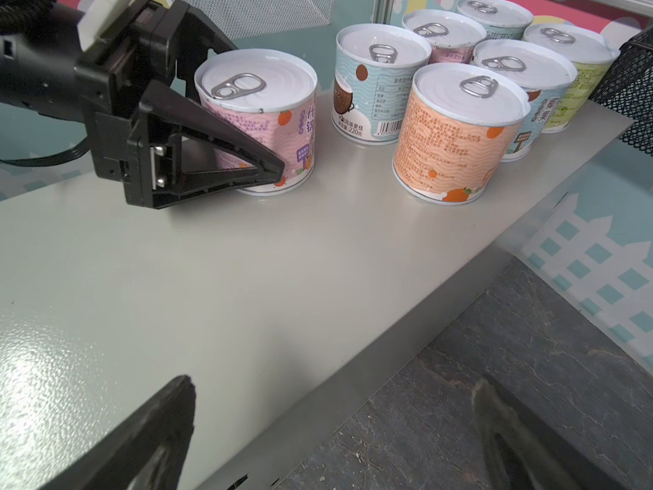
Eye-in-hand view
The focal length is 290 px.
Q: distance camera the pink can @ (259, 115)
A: The pink can @ (259, 115) sits about 16.1 cm away.
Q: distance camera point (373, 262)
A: Point (373, 262) sits about 17.7 cm away.
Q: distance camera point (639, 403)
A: Point (639, 403) sits about 46.3 cm away.
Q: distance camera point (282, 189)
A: Point (282, 189) sits about 20.6 cm away.
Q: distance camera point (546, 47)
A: Point (546, 47) sits about 23.3 cm away.
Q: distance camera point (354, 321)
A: Point (354, 321) sits about 15.6 cm away.
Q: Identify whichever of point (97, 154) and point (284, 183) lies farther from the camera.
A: Point (284, 183) is more distant.
